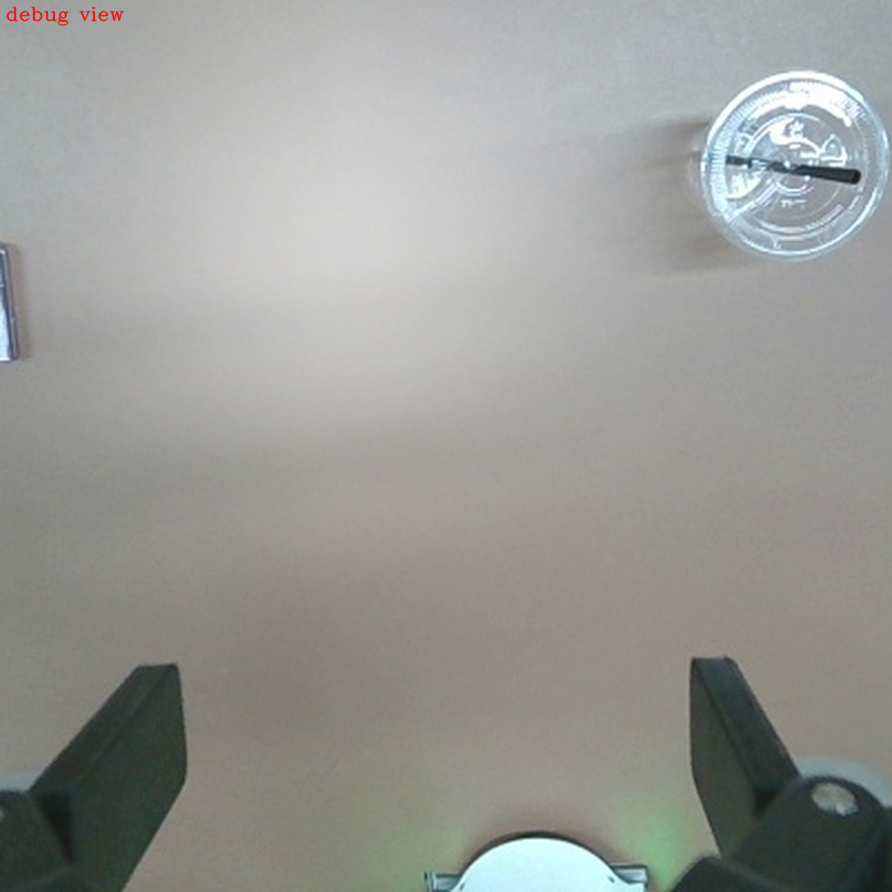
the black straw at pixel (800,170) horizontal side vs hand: Right.
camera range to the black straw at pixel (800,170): 44.4 cm.
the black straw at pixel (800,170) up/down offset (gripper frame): Up 12.5 cm.
